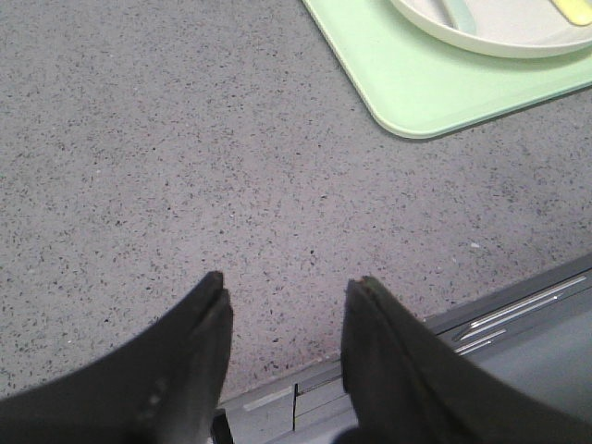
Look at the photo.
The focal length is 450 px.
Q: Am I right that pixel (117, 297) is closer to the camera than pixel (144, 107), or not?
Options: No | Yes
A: Yes
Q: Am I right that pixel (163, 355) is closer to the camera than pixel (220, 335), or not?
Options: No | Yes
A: Yes
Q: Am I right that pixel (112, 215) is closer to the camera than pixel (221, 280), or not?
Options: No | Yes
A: No
